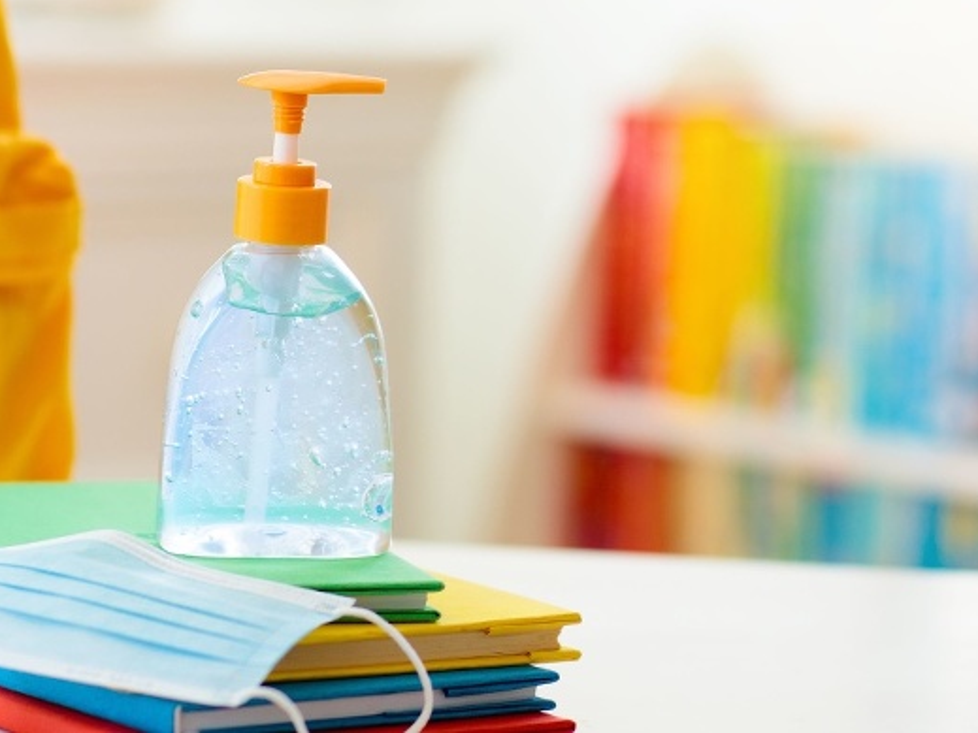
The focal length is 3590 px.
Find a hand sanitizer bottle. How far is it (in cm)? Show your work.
Position in the image: (279, 374)
Endpoints: (268, 554), (294, 72)
Size in the image = √((294 − 268)² + (554 − 72)²) = 483 px
True size ≈ 16.3 cm
Distance from the camera = focal length × true size ÷ size in the image = 3590 × 16.3 ÷ 483 = 121.2 cm
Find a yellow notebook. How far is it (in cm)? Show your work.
Position in the image: (441, 641)
Endpoints: (276, 667), (577, 618)
Size in the image = √((577 − 276)² + (667 − 618)²) = 305 px
True size ≈ 10.0 cm
Distance from the camera = focal length × true size ÷ size in the image = 3590 × 10.0 ÷ 305 = 117.7 cm
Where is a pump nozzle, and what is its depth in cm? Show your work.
Position in the image: (283, 174)
Endpoints: (270, 244), (311, 72)
Size in the image = √((311 − 270)² + (244 − 72)²) = 177 px
True size ≈ 5.9 cm
Distance from the camera = focal length × true size ÷ size in the image = 3590 × 5.9 ÷ 177 = 119.7 cm
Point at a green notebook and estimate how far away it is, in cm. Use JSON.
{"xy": [127, 515], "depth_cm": 128.6}
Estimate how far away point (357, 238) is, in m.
2.747
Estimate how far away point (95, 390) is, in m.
2.554
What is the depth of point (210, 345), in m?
1.217
